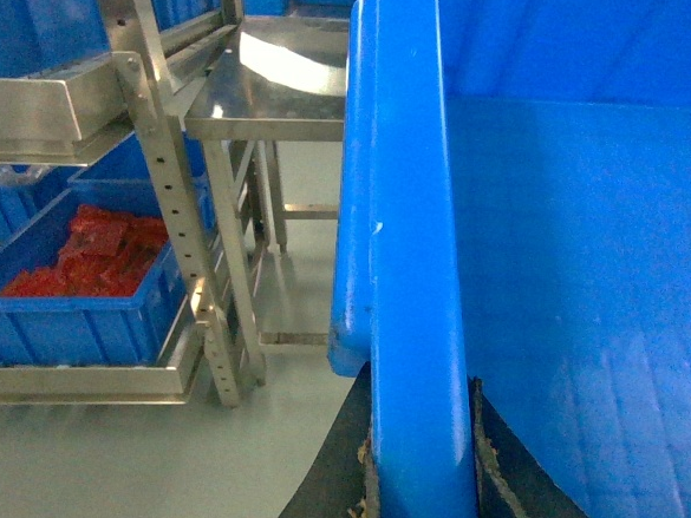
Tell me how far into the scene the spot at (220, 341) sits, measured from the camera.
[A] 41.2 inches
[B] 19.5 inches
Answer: A
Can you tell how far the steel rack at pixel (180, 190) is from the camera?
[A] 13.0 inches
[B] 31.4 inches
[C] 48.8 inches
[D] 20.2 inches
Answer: B
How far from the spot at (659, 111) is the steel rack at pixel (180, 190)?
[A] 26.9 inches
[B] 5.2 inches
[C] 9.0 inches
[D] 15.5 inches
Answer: A
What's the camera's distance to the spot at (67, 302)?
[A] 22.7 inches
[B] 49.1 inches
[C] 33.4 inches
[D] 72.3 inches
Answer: C
